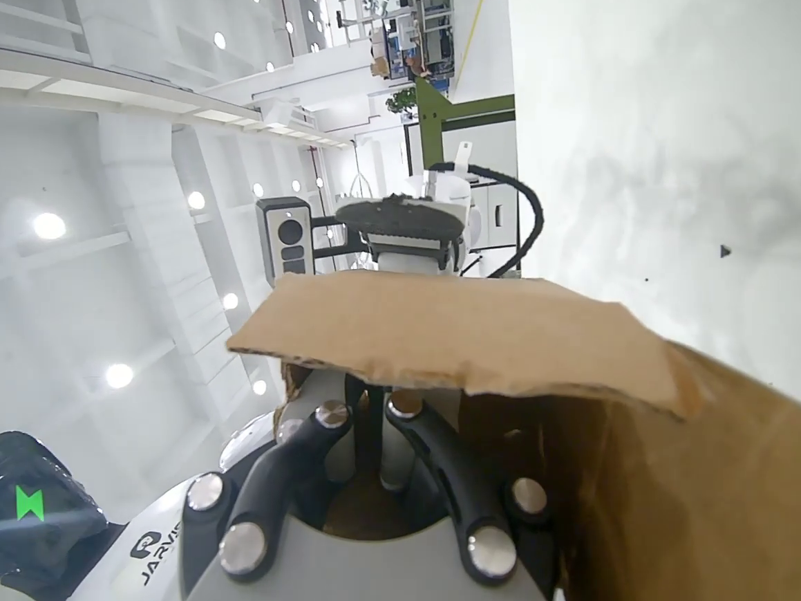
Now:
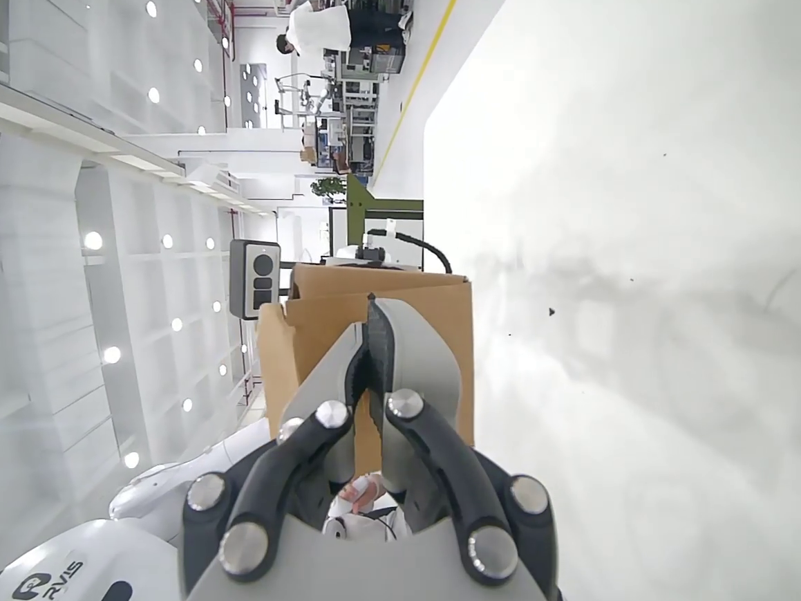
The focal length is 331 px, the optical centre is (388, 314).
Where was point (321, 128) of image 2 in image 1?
[389, 31]
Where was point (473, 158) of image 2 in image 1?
[581, 15]
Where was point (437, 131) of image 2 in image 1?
out of view
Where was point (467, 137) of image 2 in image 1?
out of view
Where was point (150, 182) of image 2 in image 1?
[233, 133]
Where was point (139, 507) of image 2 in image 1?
[243, 457]
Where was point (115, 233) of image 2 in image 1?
[213, 190]
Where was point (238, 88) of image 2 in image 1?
[298, 9]
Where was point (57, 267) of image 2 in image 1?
[172, 229]
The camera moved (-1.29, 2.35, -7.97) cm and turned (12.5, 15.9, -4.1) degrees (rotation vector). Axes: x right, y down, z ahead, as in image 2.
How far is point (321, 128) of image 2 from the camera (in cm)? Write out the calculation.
Same point in image 1: (389, 31)
Lens distortion: too large to triangulate
Depth by eye ≈ 433.2 cm
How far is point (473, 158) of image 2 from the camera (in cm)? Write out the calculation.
Same point in image 1: (581, 15)
Lens distortion: too large to triangulate
Depth by eye ≈ 45.2 cm
